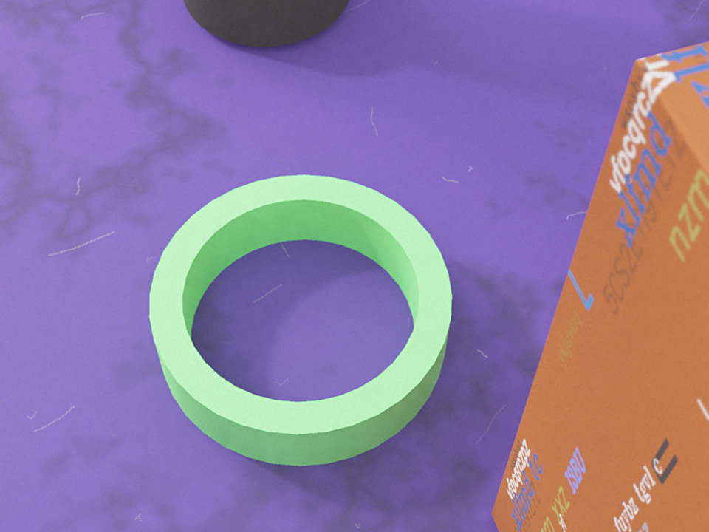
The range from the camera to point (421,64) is 45 centimeters.
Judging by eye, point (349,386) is 37 centimeters from the camera.
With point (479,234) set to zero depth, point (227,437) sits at -5 centimeters.
